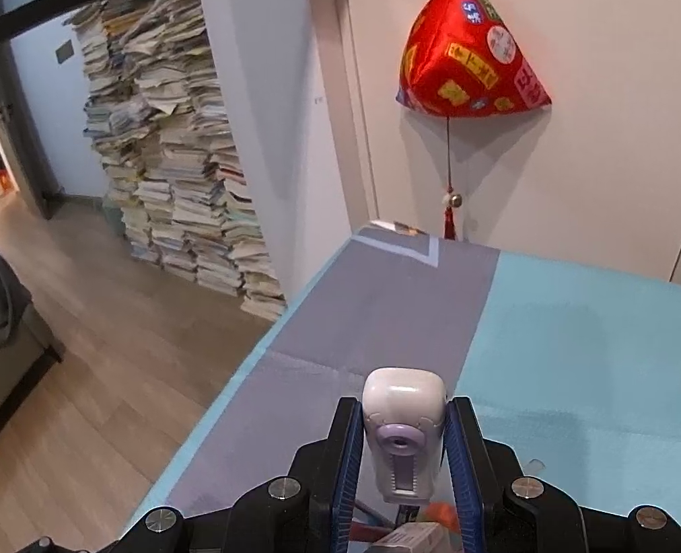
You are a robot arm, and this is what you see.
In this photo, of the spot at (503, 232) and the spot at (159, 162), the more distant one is the spot at (159, 162).
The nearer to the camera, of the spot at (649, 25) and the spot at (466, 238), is the spot at (649, 25).
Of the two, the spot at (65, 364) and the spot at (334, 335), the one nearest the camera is the spot at (334, 335).
